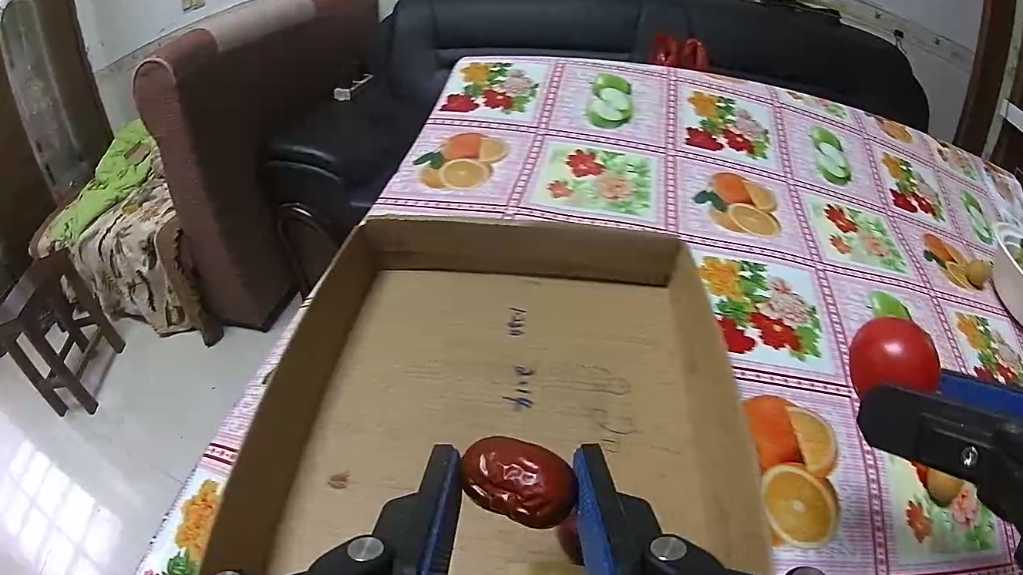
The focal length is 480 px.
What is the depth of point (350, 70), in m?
1.34
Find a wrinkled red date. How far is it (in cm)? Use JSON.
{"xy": [515, 479], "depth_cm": 11.2}
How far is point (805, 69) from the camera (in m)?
1.09
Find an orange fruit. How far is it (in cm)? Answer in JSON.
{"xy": [802, 504], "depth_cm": 19.2}
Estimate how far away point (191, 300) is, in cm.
124.8
